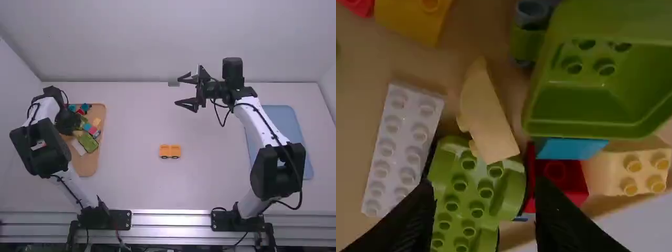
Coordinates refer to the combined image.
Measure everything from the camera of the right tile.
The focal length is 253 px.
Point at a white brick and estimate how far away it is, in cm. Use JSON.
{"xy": [402, 151], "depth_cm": 15.2}
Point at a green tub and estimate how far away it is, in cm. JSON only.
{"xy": [608, 15], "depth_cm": 8.3}
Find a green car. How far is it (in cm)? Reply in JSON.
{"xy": [456, 186], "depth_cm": 14.7}
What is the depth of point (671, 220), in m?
0.194
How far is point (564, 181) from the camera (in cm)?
14.4
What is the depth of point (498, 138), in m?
0.126
